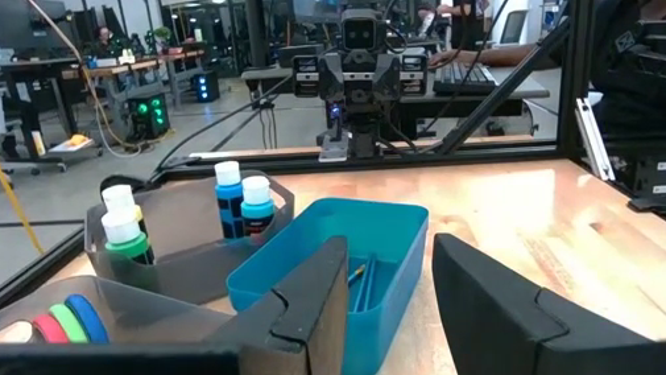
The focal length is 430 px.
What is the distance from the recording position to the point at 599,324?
0.200 ft

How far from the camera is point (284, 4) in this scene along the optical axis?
1.201m

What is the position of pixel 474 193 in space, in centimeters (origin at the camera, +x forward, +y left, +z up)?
(62.4, -20.9, -0.8)

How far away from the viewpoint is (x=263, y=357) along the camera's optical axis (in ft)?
0.135

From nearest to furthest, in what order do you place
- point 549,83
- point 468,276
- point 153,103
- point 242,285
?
point 468,276 < point 242,285 < point 549,83 < point 153,103

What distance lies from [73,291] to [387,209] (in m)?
0.278

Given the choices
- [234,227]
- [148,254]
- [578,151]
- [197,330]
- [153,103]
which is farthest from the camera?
[153,103]

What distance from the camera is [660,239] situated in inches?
18.05

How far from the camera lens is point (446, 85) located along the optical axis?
1012 mm

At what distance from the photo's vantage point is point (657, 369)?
0.037m

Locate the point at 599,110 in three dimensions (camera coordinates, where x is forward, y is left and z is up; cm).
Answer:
(82.7, -53.3, 15.4)

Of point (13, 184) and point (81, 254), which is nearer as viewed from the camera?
point (81, 254)

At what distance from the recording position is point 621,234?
0.478 metres

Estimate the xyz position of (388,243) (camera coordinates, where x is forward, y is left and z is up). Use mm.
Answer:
(446, -58, -58)

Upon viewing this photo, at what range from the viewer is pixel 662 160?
0.712 metres

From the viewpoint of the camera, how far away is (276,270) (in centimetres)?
38.9

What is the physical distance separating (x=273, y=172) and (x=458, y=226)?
36.5cm

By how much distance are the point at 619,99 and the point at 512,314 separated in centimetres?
93.8

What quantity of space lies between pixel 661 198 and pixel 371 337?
71.5cm

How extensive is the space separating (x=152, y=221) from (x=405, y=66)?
377mm

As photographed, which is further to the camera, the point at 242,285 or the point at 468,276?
the point at 242,285

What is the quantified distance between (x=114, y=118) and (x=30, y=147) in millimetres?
957

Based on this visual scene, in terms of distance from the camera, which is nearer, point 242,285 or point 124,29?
point 242,285
